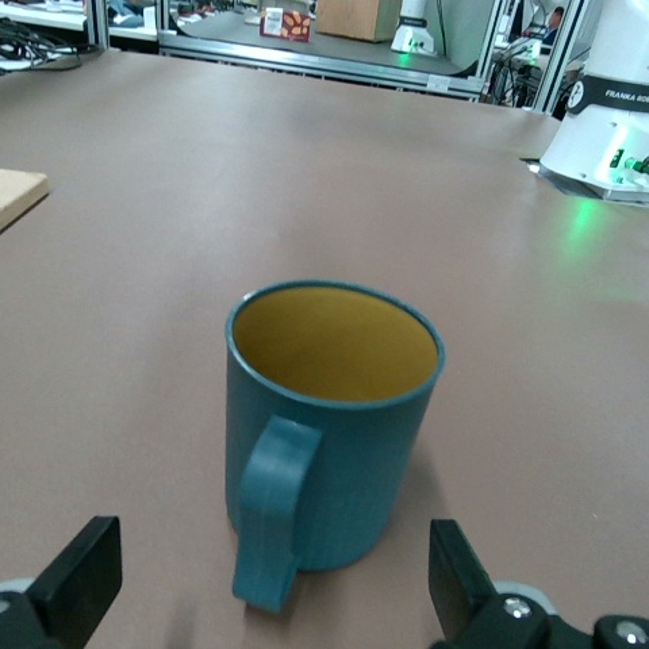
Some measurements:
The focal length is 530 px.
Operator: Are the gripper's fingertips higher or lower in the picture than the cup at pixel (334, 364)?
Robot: lower
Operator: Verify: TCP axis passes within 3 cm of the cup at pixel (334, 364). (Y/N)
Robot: N
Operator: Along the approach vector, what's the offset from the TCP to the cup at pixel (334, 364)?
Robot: 83 mm
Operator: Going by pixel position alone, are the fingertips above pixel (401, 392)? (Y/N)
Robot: N
